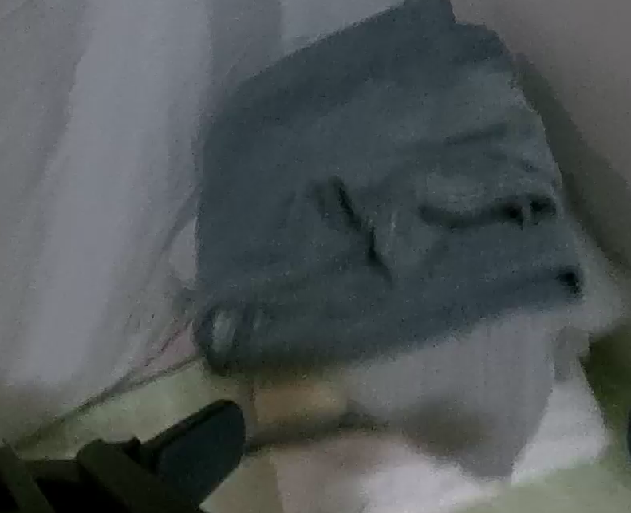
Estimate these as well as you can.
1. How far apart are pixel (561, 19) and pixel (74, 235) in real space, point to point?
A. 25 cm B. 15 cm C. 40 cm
C
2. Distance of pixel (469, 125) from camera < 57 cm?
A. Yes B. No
A
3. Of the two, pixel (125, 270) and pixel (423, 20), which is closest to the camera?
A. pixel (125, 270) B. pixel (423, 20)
B
